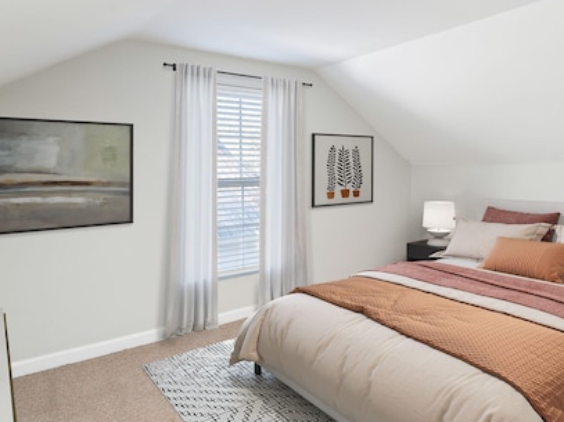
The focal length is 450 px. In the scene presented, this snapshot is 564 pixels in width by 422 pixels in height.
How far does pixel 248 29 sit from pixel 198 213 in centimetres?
148

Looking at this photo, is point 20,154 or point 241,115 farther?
point 241,115

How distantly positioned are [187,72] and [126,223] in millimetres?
1245

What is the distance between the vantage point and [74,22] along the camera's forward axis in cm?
207

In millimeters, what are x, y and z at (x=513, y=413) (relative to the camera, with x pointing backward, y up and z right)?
(-1578, -724, 831)

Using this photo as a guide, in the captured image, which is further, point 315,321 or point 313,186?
point 313,186

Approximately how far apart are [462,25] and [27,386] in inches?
142

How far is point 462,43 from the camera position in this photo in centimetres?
300

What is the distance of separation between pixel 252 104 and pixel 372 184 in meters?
1.59

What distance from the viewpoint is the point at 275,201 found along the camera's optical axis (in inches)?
163

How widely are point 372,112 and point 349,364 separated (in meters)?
2.96

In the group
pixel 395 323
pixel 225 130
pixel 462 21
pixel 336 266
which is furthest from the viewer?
pixel 336 266

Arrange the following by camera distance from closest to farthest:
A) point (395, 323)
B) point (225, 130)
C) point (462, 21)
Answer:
1. point (395, 323)
2. point (462, 21)
3. point (225, 130)

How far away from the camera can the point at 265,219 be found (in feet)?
13.4

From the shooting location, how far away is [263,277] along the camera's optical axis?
4.11 metres

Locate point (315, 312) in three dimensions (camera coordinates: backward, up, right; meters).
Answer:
(-2.60, -0.57, 0.20)

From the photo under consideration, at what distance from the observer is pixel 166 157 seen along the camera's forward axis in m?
3.60

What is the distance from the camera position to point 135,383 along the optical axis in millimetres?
3021

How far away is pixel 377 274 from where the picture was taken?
3.22 meters

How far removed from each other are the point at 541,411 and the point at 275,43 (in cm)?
289

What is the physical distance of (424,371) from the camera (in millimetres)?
1886

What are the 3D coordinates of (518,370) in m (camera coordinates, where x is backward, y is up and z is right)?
(-1.76, -0.64, 0.96)

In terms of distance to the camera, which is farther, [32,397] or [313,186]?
[313,186]
